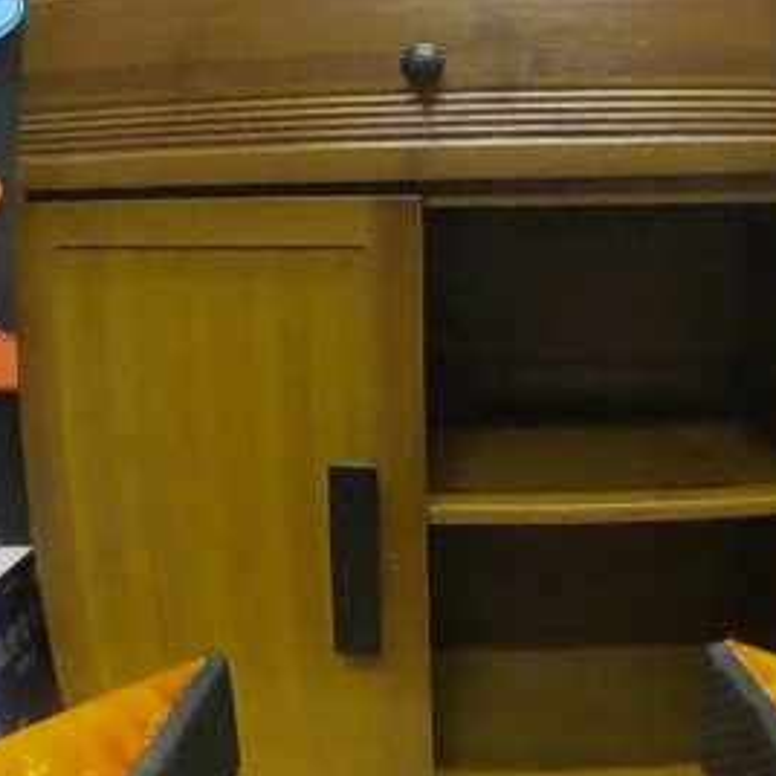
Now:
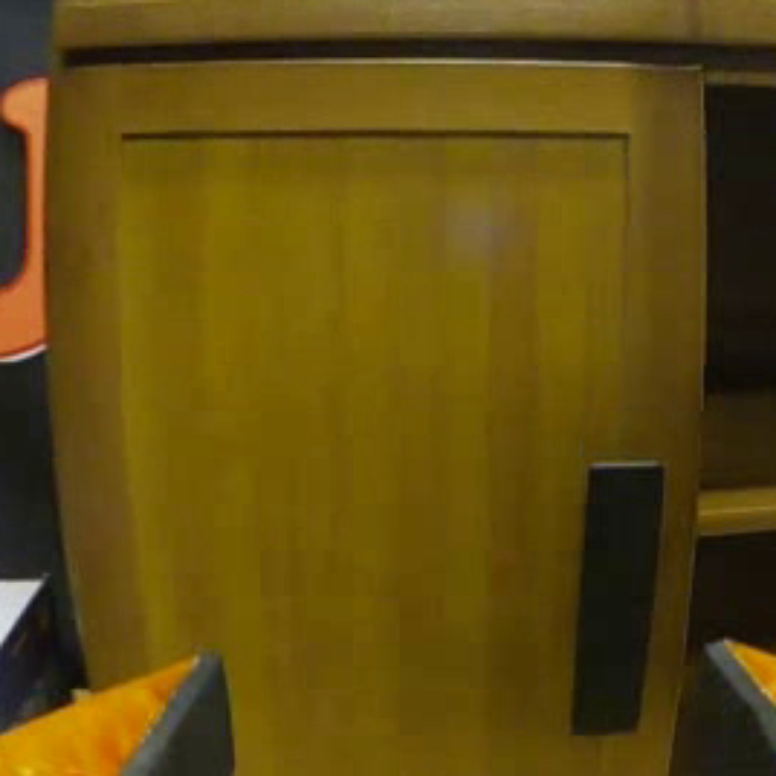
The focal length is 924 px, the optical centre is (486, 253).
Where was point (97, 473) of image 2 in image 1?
[49, 487]
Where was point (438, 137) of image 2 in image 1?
[244, 250]
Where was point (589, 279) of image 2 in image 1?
[343, 343]
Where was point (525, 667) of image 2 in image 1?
[319, 608]
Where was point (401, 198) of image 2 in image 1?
[222, 290]
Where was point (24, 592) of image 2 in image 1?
[17, 553]
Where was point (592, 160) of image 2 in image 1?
[344, 265]
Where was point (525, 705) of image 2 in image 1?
[323, 637]
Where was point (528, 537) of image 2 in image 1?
[313, 515]
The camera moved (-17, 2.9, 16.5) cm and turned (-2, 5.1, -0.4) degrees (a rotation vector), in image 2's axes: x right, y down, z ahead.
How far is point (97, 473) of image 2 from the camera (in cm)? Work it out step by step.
Match in image 1: (49, 487)
Lens distortion: too large to triangulate
Estimated depth ≈ 34.6 cm
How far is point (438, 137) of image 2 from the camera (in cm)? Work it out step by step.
Match in image 1: (244, 250)
Lens distortion: too large to triangulate
Estimated depth ≈ 34.8 cm
